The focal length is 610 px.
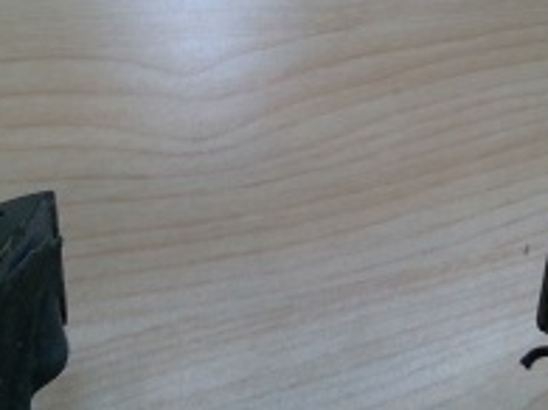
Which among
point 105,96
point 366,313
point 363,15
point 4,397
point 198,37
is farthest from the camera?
point 363,15

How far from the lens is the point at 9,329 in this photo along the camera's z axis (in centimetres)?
7.5

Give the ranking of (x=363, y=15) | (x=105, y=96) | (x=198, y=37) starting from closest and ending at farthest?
1. (x=105, y=96)
2. (x=198, y=37)
3. (x=363, y=15)

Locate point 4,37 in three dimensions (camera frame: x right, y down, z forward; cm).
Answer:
(-7.4, -4.6, 16.4)

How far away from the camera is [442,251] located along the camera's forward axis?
0.474 feet

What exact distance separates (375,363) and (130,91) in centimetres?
9.2

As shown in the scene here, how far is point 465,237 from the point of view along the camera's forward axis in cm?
14.8

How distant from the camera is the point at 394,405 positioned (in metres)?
0.119

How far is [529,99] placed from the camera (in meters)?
0.186

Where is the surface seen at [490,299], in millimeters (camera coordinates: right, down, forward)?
(48, 21, 138)

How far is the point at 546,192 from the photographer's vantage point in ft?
0.533

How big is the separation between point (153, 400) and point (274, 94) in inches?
3.56

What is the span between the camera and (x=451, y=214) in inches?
5.98

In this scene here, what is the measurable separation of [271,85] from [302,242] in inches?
2.07

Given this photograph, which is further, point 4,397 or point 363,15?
point 363,15

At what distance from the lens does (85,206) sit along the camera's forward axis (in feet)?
0.442

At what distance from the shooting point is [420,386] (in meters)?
0.122

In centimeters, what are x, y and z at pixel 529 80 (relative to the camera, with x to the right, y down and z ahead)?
(7.8, -3.8, 19.2)

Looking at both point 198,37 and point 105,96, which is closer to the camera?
point 105,96

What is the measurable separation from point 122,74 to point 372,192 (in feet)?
0.240

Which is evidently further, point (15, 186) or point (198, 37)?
point (198, 37)
